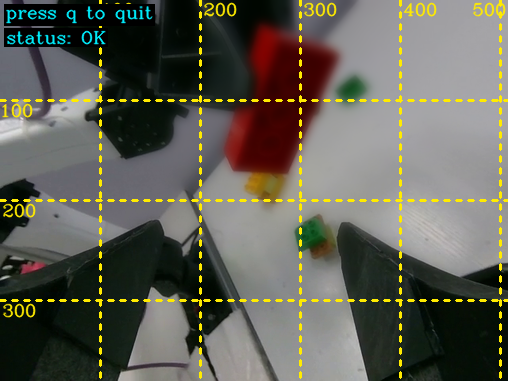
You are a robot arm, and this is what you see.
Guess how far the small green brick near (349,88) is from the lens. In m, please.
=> 0.570 meters
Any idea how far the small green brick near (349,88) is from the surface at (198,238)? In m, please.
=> 0.441 meters
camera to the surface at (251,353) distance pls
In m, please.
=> 0.479 meters
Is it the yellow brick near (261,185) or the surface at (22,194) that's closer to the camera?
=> the surface at (22,194)
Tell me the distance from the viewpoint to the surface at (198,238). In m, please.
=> 0.697 meters
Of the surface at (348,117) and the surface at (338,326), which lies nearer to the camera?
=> the surface at (338,326)
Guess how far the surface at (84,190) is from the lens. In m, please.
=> 0.738 meters
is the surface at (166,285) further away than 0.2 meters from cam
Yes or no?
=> yes
